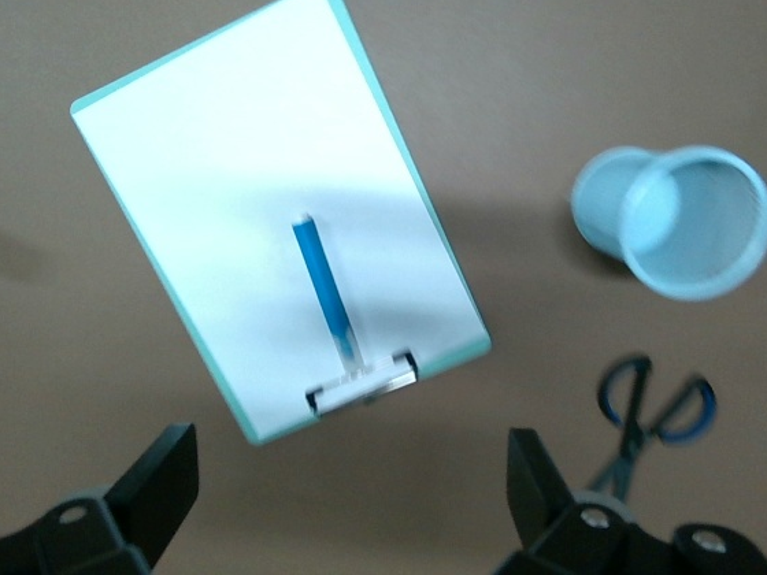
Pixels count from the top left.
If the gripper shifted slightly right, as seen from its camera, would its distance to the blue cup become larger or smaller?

smaller

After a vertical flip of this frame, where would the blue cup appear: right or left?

right

